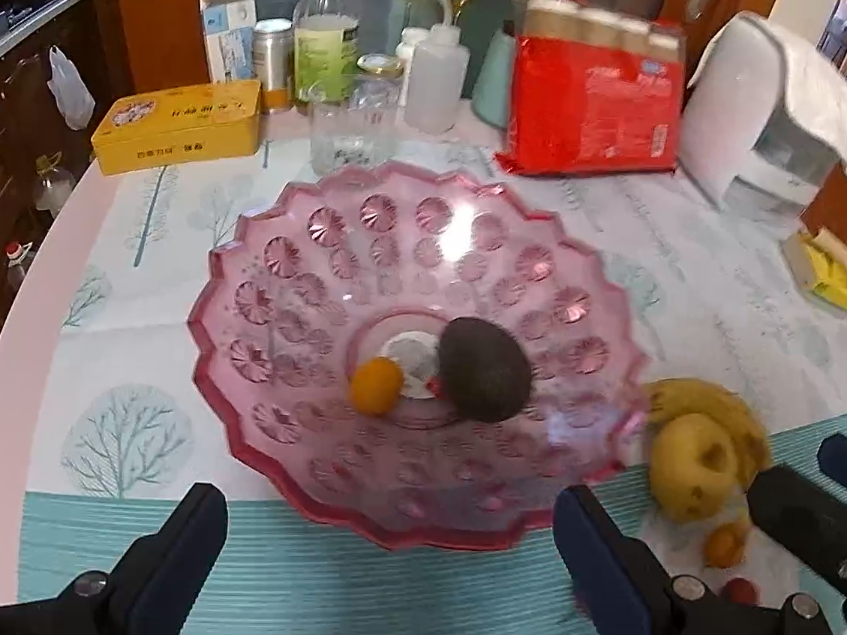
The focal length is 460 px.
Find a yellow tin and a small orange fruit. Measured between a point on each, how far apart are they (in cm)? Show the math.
Yellow tin: pixel (181, 127), depth ≈ 39.0 cm
Small orange fruit: pixel (376, 386), depth ≈ 27.6 cm
Difference across the image ≈ 32.3 cm
Depth difference = 39.0 − 27.6 = 11.4 cm
Distance = √(difference across the image² + depth difference²) = √(32.3² + 11.4²) = 34.3 cm
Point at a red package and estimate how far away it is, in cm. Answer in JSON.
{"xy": [594, 99], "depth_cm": 39.2}
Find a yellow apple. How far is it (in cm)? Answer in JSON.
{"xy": [692, 459], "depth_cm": 24.5}
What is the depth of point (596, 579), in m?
0.084
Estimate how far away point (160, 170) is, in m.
0.413
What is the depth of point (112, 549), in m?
0.230
